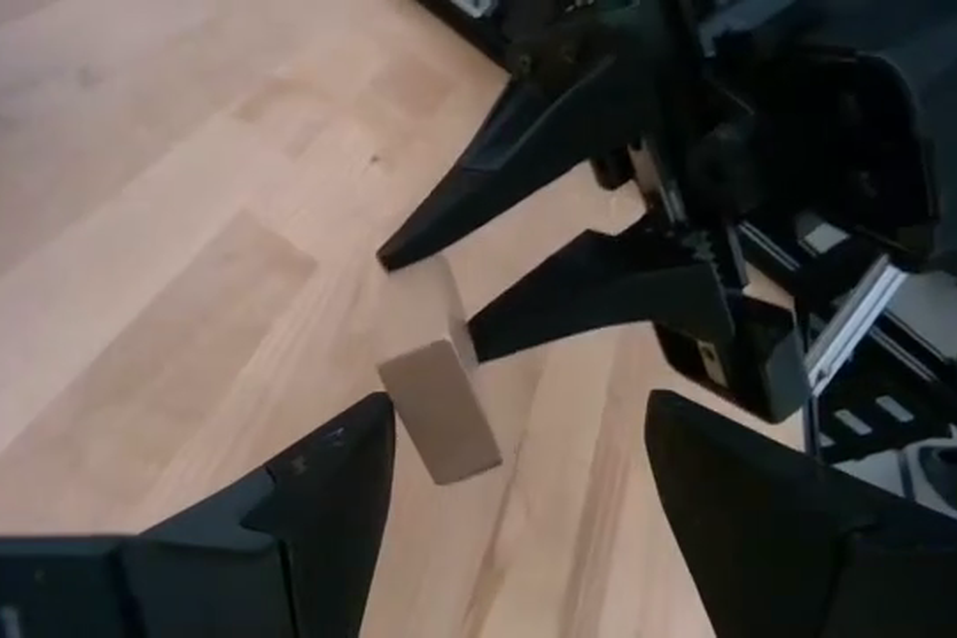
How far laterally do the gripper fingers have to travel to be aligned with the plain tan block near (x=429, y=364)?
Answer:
Left 1.7 centimeters.
